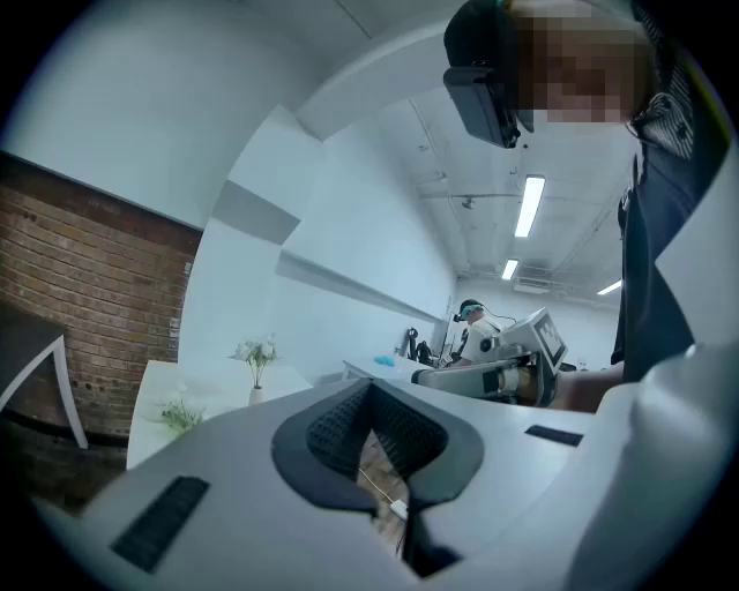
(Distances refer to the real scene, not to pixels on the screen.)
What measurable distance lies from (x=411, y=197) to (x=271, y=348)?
2.473m

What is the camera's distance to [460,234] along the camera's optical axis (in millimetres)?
3212

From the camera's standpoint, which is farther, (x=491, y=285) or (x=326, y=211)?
(x=491, y=285)

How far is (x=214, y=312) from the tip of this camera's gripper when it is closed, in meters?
0.977

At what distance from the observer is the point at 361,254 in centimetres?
158.7

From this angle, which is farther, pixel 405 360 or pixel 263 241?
pixel 405 360

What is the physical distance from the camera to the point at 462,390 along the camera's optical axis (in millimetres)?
136

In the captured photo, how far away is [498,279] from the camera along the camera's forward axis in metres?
4.673

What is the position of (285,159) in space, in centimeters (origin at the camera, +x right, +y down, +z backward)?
(-43.3, -68.6, -70.2)

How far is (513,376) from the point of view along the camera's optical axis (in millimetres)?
134

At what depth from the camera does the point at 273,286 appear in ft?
3.653

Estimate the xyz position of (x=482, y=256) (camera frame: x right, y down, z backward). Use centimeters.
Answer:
(283.9, -98.2, -399.9)

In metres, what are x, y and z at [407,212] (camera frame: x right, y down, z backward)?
(0.476, -1.101, -2.186)

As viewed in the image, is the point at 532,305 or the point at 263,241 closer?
the point at 263,241

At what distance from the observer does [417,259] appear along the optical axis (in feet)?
8.547

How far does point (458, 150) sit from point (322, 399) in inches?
100.61

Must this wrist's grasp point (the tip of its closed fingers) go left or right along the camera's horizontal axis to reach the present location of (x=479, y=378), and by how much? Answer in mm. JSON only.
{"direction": "right", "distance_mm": 91}

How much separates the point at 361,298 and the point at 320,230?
0.934 meters

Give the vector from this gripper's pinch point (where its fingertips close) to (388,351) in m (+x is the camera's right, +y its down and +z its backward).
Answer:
(0.254, 0.814, -2.482)

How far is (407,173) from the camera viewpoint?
2060 millimetres

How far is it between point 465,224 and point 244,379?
12.786ft

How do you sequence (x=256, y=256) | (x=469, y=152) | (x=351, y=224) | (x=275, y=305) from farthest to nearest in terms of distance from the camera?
1. (x=469, y=152)
2. (x=351, y=224)
3. (x=275, y=305)
4. (x=256, y=256)

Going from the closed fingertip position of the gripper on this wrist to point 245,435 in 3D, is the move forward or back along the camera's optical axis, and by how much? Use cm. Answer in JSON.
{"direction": "back", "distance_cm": 6.8}

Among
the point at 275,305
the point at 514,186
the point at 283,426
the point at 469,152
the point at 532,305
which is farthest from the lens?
the point at 532,305

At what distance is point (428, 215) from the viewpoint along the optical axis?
2.823 metres

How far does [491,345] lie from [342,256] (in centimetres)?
131.9

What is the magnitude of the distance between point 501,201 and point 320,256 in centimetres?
289.4
